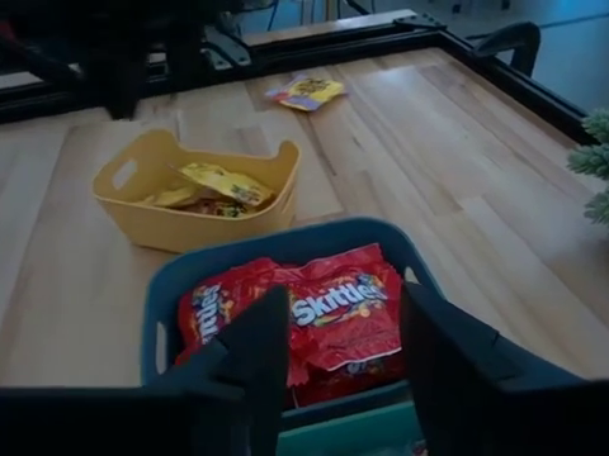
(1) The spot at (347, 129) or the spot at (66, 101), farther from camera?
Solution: the spot at (66, 101)
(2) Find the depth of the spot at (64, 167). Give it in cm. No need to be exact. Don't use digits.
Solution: forty-four centimetres
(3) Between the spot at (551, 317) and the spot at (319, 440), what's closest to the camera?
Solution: the spot at (319, 440)
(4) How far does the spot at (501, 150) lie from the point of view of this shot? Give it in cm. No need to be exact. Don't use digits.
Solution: forty-one centimetres
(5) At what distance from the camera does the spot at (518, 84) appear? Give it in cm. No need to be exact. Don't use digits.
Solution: forty-eight centimetres
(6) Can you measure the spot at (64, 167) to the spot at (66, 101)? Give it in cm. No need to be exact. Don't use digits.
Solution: fourteen centimetres
